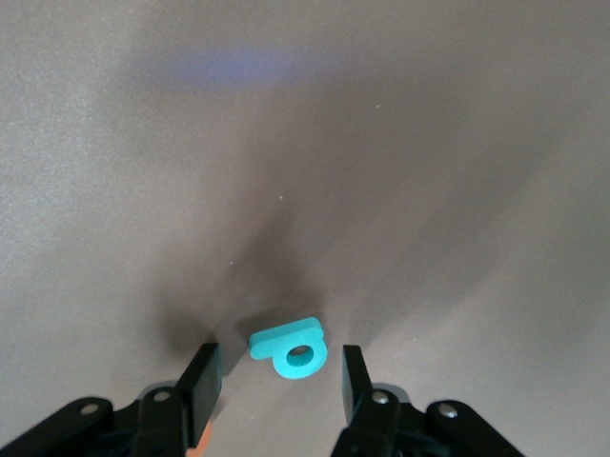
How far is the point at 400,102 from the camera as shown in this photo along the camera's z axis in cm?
14.0

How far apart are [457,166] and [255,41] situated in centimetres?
9.3

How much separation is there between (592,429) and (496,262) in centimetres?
15.9

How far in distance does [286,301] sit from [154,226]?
0.061 metres

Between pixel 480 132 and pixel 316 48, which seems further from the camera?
pixel 480 132

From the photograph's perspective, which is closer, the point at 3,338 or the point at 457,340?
the point at 3,338

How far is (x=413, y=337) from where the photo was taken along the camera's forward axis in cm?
17.8

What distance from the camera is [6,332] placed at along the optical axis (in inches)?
5.28

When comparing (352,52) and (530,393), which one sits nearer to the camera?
(352,52)

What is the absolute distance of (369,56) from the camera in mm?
132

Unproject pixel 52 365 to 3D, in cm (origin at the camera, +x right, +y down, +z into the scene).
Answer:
(-9.9, 5.3, 14.2)

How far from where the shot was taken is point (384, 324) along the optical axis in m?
0.172

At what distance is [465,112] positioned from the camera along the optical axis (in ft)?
0.484

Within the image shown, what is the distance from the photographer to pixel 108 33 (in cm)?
11.2

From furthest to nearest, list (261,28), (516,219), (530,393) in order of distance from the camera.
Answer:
(530,393), (516,219), (261,28)

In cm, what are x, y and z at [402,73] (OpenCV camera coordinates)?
(3.6, -5.8, 13.7)

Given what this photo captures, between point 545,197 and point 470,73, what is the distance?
0.071 m

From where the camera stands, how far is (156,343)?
14.9 cm

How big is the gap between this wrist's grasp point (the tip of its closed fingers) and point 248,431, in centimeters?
4.1

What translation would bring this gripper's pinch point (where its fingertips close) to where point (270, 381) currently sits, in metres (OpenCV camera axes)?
(-0.006, 0.009, 0.004)

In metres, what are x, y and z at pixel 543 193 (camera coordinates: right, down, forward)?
(0.109, -0.017, 0.169)

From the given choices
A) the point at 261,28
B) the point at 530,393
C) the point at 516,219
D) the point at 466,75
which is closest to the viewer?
the point at 261,28

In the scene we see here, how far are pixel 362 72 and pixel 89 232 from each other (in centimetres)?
11.3

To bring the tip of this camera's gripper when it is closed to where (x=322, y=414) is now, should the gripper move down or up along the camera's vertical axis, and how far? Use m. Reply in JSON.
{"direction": "down", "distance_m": 0.031}

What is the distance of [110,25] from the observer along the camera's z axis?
11.2 cm

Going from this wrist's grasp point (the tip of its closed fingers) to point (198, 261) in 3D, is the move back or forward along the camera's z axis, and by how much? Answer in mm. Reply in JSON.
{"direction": "back", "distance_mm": 22}

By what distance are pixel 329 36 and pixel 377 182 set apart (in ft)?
0.185
